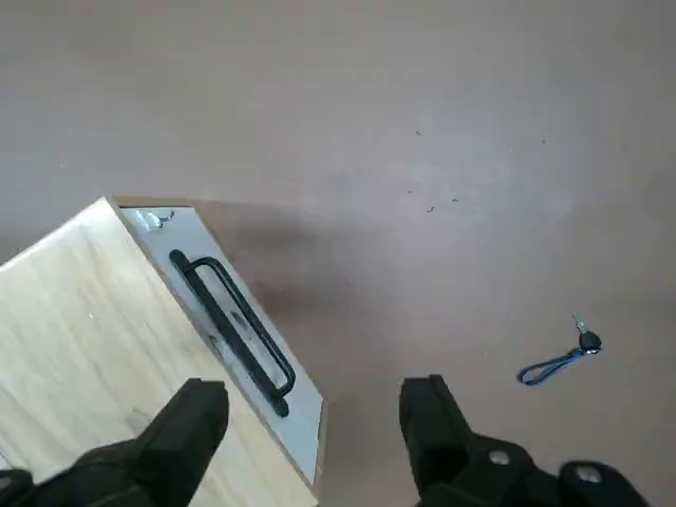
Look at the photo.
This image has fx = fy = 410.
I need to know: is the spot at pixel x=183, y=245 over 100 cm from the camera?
No
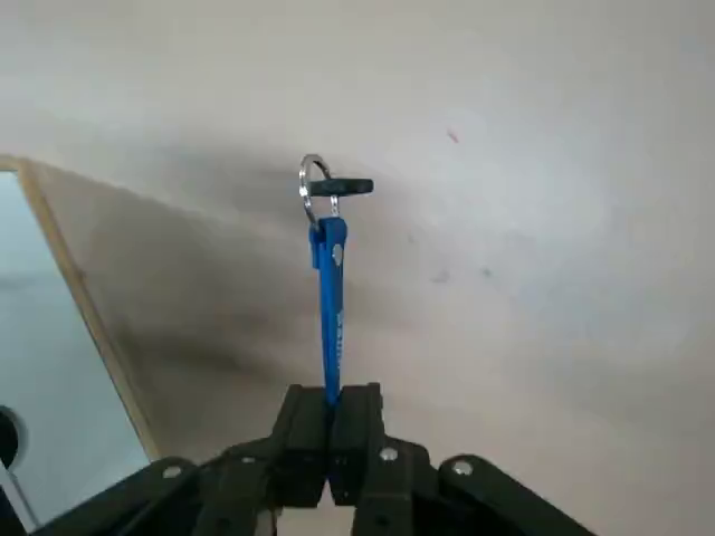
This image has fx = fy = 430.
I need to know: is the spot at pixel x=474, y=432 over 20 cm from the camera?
Yes
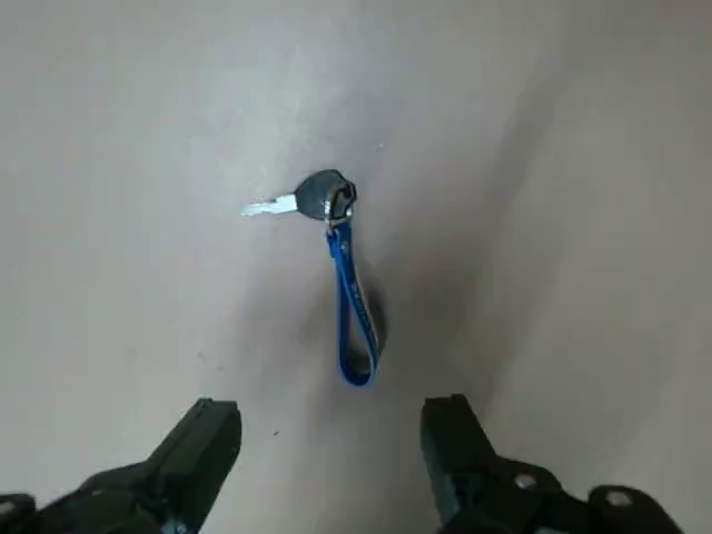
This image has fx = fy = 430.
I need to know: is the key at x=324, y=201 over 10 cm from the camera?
Yes
